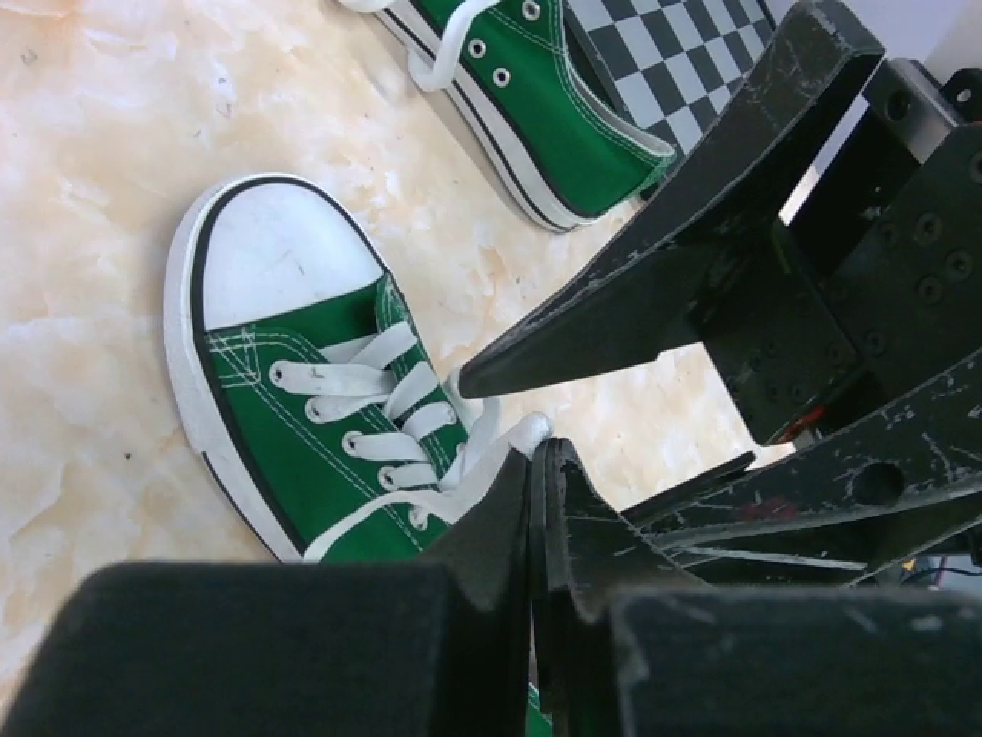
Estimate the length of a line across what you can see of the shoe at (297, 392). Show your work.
Physical size ≈ 9.2 cm
Opposite edges: (214, 474), (400, 293)
Size in the image = √((400 − 214)² + (474 − 293)²) = 260 px
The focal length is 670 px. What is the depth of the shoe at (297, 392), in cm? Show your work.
Depth = focal length × physical size ÷ size in the image = 670 × 9.2 ÷ 260 = 23.7 cm
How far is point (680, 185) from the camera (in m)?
0.156
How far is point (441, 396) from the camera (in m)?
0.249
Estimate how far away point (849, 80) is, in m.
0.134
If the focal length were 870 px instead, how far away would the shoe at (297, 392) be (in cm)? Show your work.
Depth = focal length × physical size ÷ size in the image = 870 × 9.2 ÷ 260 = 30.8 cm
